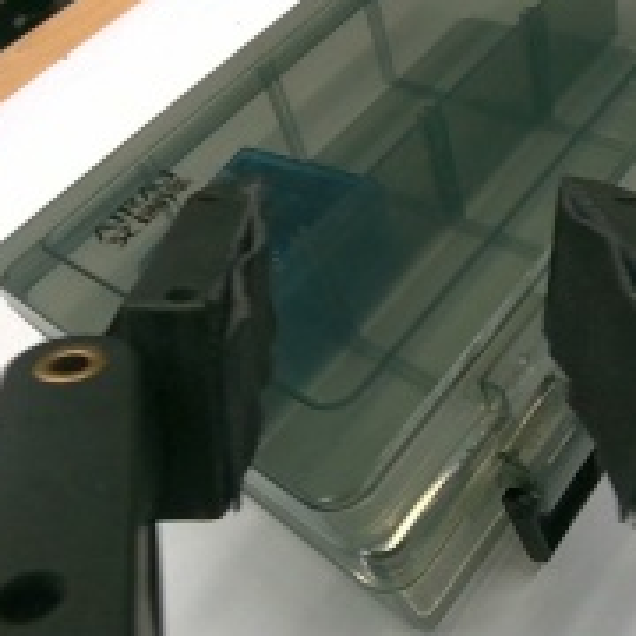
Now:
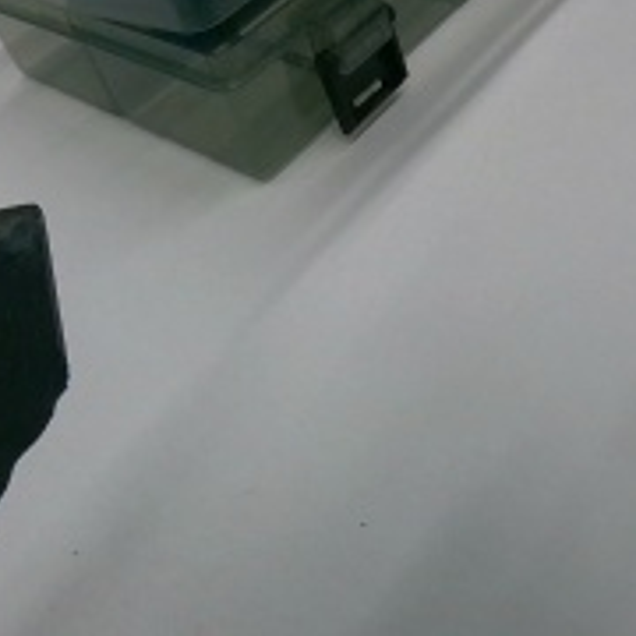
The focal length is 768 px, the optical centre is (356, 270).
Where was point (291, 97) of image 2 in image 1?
[470, 542]
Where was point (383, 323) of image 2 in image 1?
out of view
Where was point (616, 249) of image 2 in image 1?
out of view
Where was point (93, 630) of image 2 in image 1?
out of view
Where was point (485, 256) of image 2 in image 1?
out of view
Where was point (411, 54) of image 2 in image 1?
hidden
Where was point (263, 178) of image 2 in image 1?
[425, 620]
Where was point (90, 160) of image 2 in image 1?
[187, 548]
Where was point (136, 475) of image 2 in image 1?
out of view
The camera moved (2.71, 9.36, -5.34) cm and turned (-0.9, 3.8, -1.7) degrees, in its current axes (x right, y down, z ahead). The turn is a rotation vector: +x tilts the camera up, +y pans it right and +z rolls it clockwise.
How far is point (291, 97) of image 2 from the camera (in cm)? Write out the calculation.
Same point in image 1: (470, 542)
Lens distortion: small
With the camera's turn undone = (470, 542) rotated by (0.9, -3.8, 1.7) degrees = (410, 529)
Shift in y = 529 - 97 = 432 px
Pixels from centre = 529 - 270 = 259 px
Depth = (focal length * move down - pixels from centre * move ahead) / shift = (768 * 9.36 - 259 * (-5.34)) / 432 = (7188.48 - (-1383.06)) / 432 = 8571.54 / 432 = 19.8 cm
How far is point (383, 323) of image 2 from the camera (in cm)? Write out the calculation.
Same point in image 1: out of view, so can't triangulate
Depth ≈ 16.7 cm
